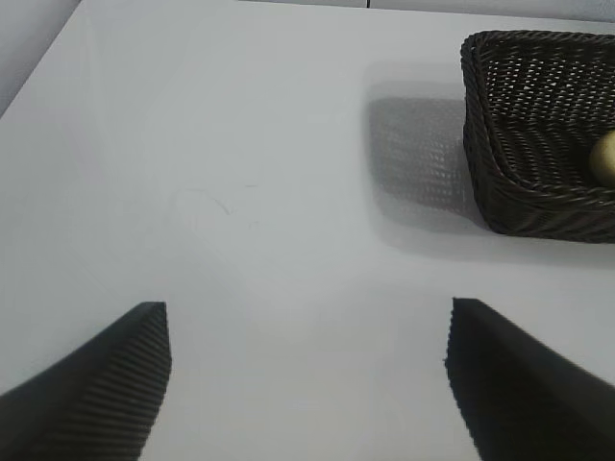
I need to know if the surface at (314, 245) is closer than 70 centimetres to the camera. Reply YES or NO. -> YES.
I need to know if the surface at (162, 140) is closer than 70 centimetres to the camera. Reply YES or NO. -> YES.
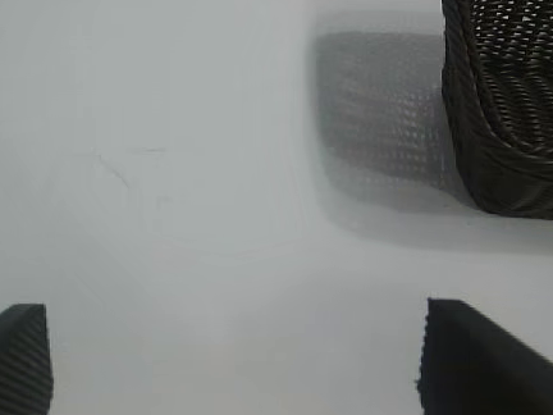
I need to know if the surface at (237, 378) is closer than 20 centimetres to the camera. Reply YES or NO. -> NO.
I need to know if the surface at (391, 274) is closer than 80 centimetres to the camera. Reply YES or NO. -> YES.
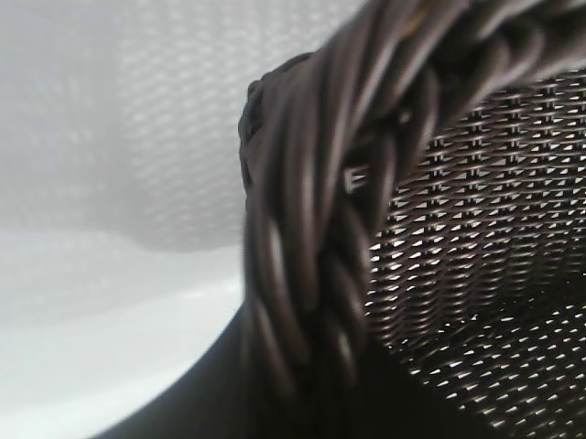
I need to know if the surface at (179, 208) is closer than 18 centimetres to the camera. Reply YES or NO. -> NO.
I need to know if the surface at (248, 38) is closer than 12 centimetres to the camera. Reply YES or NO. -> NO.
